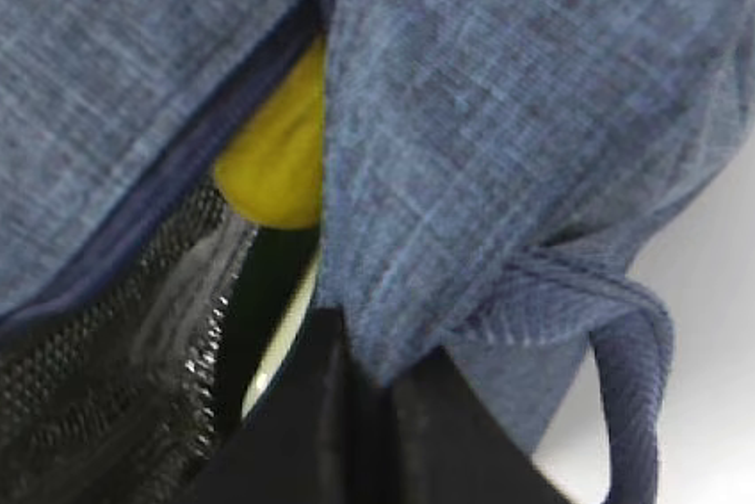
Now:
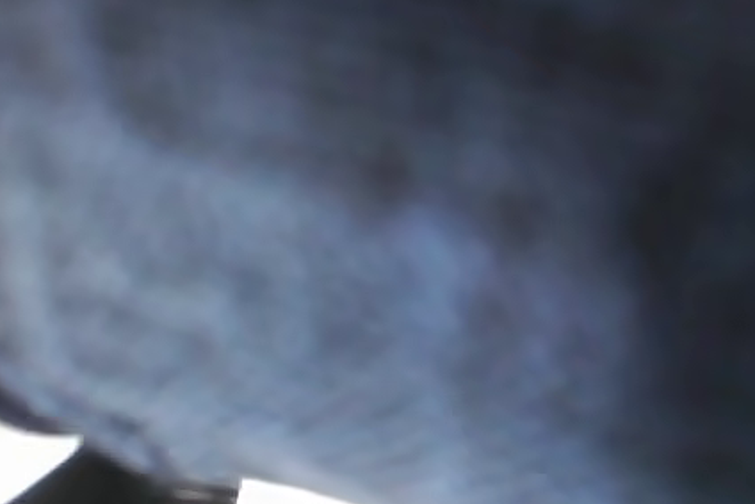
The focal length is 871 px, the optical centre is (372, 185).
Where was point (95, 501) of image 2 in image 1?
on the gripper
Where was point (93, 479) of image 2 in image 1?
on the gripper
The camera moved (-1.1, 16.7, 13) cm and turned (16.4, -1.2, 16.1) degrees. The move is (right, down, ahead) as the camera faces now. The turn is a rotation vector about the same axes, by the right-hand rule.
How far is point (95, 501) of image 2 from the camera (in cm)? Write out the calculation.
Same point in image 1: it moves with the camera, so can't triangulate
Depth ~ 7.5 cm
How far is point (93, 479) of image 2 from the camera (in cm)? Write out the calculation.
Same point in image 1: it moves with the camera, so can't triangulate
Depth ~ 7.8 cm
